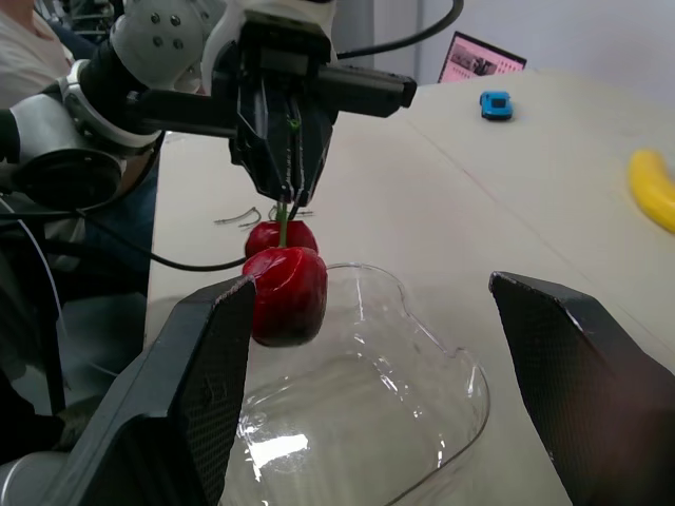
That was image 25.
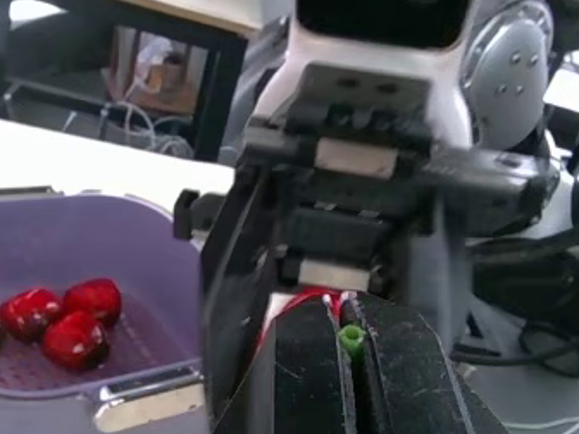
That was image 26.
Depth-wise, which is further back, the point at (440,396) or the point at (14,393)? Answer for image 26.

point at (14,393)

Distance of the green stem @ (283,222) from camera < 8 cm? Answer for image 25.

No.

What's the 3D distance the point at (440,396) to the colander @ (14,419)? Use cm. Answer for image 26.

22.2

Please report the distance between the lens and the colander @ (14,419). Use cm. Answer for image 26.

24.6

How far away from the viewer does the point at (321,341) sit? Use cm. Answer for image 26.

7.5

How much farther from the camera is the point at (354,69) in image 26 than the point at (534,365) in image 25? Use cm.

8.7

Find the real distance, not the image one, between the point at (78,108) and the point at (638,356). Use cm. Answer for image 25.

31.5

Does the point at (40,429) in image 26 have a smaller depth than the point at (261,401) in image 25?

Yes.

